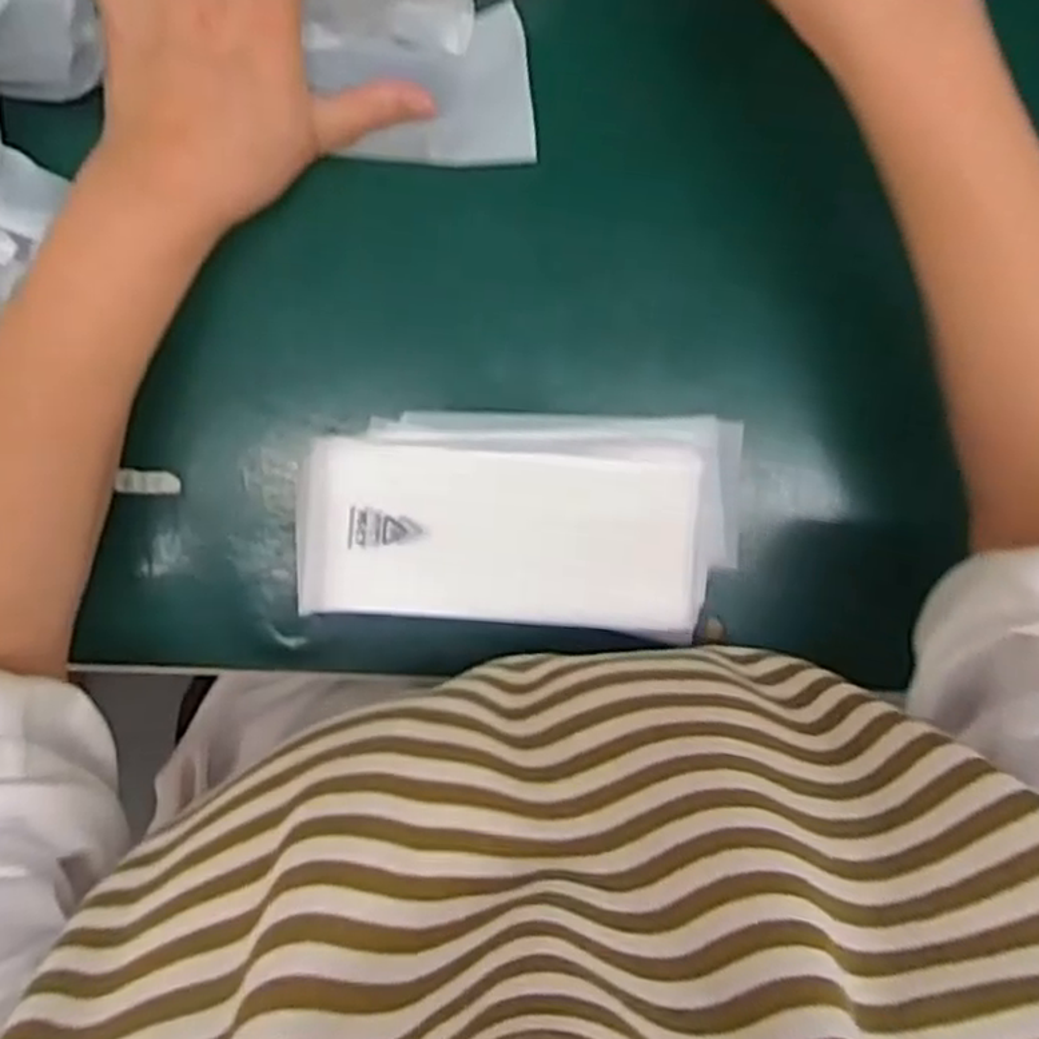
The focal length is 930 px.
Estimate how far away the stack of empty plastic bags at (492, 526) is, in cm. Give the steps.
Edges: (294, 518), (737, 537)
Physical size ≈ 20.0 cm
Size in the image = √((737 - 294)² + (537 - 518)²) = 443 px
Depth = focal length · physical size / size in the image = 930 · 20.0 / 443 = 42.0 cm
